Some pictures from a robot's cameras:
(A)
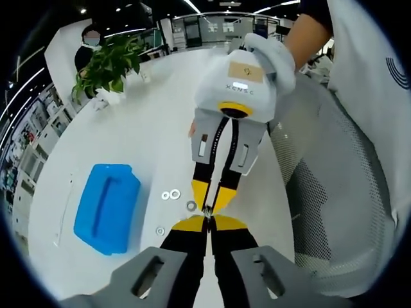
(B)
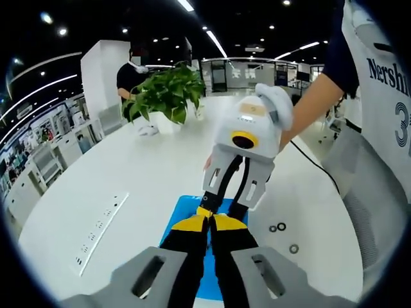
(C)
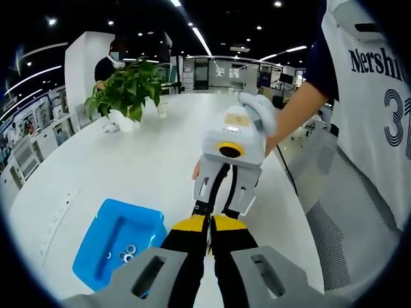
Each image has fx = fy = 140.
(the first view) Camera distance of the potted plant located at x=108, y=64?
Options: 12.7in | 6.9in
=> 12.7in
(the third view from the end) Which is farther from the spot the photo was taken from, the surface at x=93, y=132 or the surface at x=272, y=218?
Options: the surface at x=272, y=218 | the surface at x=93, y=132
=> the surface at x=93, y=132
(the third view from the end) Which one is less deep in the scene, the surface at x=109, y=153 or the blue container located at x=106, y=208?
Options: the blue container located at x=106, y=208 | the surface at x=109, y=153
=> the blue container located at x=106, y=208
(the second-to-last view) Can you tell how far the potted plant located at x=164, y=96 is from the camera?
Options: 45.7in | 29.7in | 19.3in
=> 19.3in
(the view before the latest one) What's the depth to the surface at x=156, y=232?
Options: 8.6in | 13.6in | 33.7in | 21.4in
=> 8.6in
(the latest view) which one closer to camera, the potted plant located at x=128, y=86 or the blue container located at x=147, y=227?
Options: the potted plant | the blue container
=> the blue container
